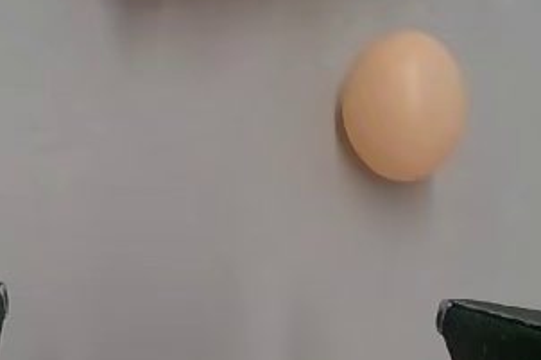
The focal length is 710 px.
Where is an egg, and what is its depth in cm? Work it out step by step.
Position in the image: (403, 92)
Edge pixels: (403, 33), (403, 181)
Span in pixels = 181 - 33 = 148 px
True span ≈ 4.7 cm
Distance = focal length · true span / span in pixels = 710 · 4.7 / 148 = 22.5 cm
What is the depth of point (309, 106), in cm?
23.6
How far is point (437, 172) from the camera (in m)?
0.247
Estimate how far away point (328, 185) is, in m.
0.231
